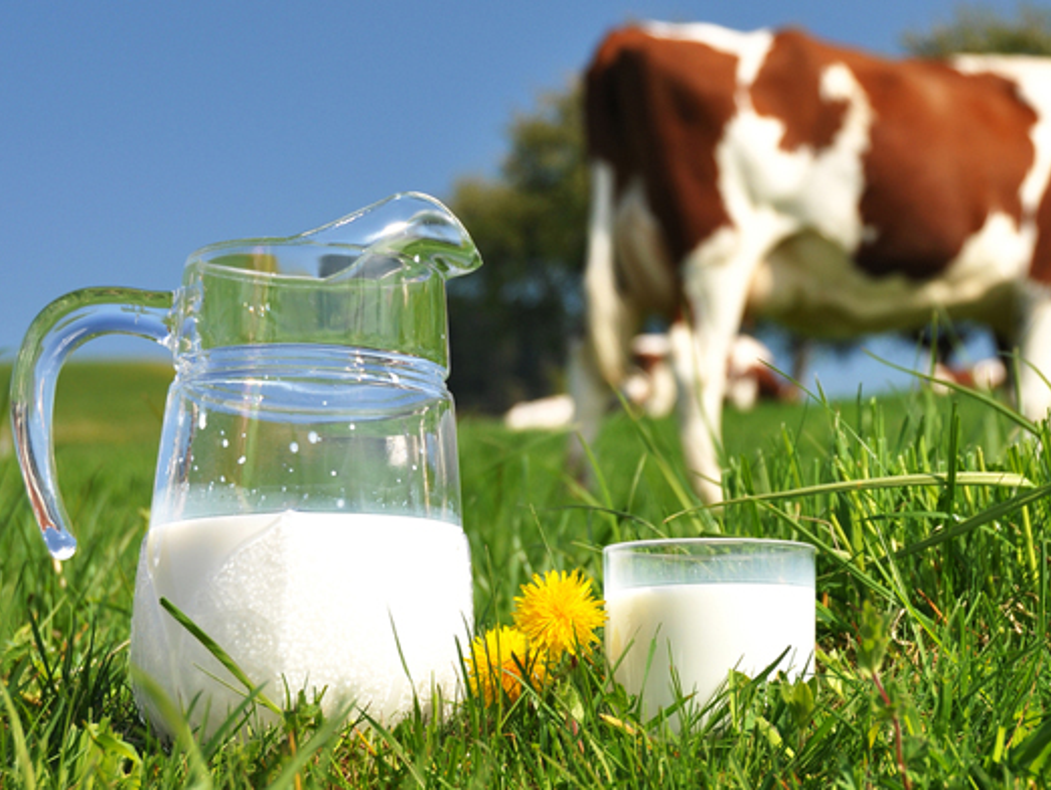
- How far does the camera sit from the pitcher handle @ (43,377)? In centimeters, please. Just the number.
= 65.3
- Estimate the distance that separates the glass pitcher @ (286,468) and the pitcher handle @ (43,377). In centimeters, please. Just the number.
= 11.3
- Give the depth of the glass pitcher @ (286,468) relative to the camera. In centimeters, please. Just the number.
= 64.1
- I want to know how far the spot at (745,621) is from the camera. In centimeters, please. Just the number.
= 63.0
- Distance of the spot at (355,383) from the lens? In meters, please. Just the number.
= 0.657
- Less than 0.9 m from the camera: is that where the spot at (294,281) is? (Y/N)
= Y
